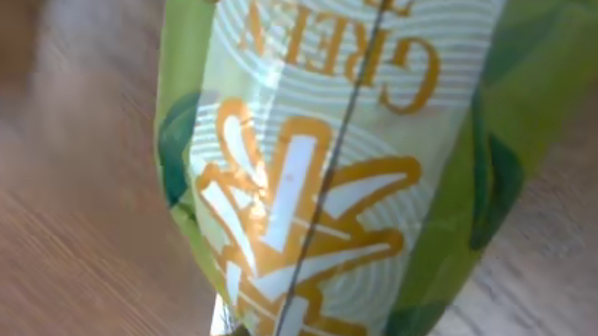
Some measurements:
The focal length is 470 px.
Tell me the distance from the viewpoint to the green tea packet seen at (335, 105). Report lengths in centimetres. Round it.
About 6 cm
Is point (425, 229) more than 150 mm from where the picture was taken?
No
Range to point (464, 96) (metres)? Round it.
About 0.06 m
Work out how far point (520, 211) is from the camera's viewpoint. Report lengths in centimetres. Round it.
About 11 cm
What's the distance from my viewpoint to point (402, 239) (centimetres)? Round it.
About 6 cm
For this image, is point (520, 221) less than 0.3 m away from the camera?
Yes
